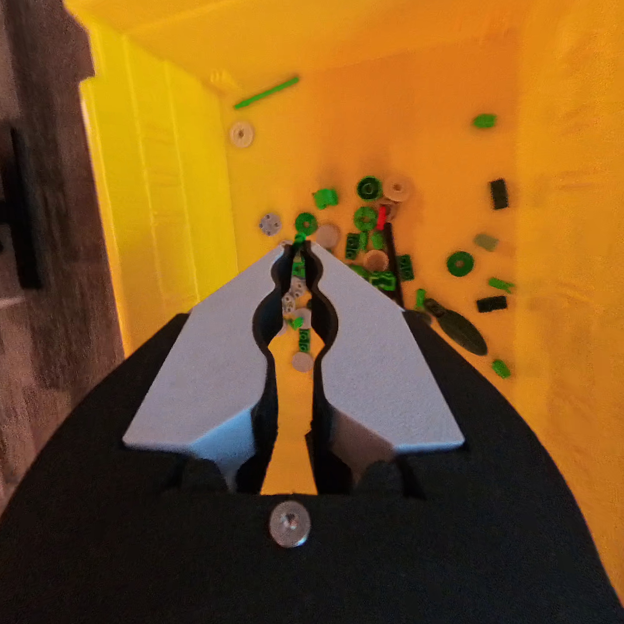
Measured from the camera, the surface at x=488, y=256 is 21.3 cm away.
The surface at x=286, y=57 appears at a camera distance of 18.7 cm.
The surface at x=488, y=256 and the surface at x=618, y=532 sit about 13.5 cm from each other.
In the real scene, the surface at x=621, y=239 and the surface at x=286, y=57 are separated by 18.3 cm, point to point.
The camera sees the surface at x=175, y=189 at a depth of 19.6 cm.
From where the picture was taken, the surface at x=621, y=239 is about 12.3 cm away.
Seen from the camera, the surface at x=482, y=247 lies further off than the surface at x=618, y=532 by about 6.5 cm.
